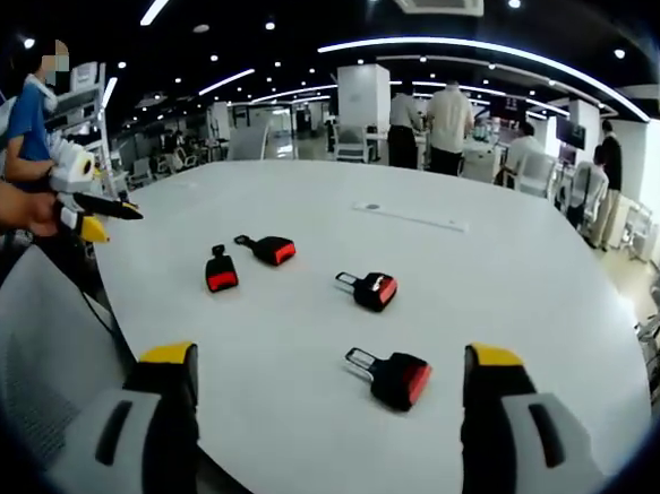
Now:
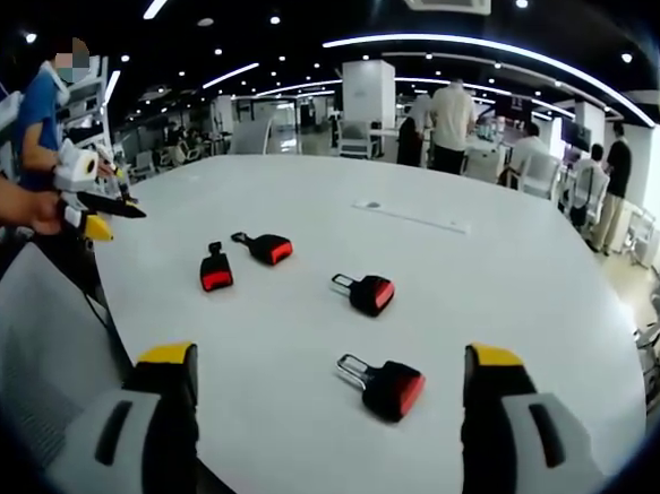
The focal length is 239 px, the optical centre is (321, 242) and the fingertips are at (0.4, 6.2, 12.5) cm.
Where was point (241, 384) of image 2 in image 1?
[248, 381]
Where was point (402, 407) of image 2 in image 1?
[410, 396]
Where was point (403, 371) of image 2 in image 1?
[410, 361]
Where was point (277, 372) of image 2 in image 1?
[285, 368]
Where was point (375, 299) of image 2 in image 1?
[379, 295]
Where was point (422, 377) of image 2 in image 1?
[429, 366]
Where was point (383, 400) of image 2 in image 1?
[391, 390]
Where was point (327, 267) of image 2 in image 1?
[330, 266]
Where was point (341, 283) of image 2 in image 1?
[345, 281]
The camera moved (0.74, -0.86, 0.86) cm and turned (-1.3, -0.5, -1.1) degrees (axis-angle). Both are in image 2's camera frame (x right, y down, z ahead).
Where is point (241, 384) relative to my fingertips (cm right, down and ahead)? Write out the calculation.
Match in image 1: (248, 381)
Lens distortion: too large to triangulate
Depth by eye ≈ 20.7 cm
Right of the camera ≈ -8.4 cm
Down from the camera ≈ 14.9 cm
From the fingertips = (right, down, depth) - fingertips = (-8.4, 14.9, 20.7) - (0.4, 6.2, 12.5) = (-8.8, 8.7, 8.2) cm
Between the fingers? no
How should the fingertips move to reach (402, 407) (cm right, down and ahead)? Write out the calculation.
Match in image 1: (410, 396)
Lens distortion: too large to triangulate
Depth by eye ≈ 16.1 cm
Right of the camera ≈ 6.9 cm
Down from the camera ≈ 14.2 cm
From the fingertips = (right, down, depth) - fingertips = (6.9, 14.2, 16.1) - (0.4, 6.2, 12.5) = (6.5, 8.0, 3.6) cm
Between the fingers? no
